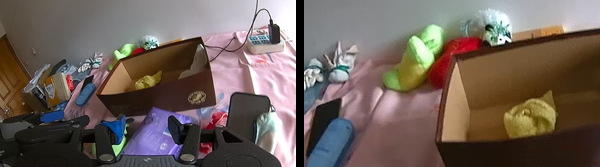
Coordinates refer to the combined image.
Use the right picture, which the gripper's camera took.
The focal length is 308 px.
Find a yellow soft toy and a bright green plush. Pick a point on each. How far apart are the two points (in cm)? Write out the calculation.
Yellow soft toy: at (530, 118), depth ≈ 41.3 cm
Bright green plush: at (417, 60), depth ≈ 59.3 cm
Offset in the image plane ≈ 23.7 cm
Depth offset = 59.3 − 41.3 = 18.0 cm
Straight-line distance = √(offset in the image plane² + depth offset²) = √(23.7² + 18.0²) = 29.8 cm
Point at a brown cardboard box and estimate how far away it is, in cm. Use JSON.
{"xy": [574, 133], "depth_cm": 28.1}
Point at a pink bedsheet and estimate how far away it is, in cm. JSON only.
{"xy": [389, 125], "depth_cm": 54.7}
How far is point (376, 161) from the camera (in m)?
0.47
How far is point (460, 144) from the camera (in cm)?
29.3
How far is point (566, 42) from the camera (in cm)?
44.9
